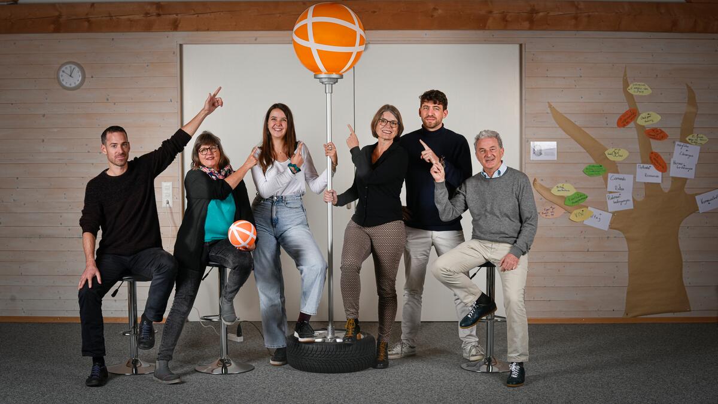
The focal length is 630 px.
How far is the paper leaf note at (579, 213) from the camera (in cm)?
482.0
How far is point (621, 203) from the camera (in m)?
4.812
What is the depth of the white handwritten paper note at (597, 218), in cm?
482.0
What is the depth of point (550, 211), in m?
4.805
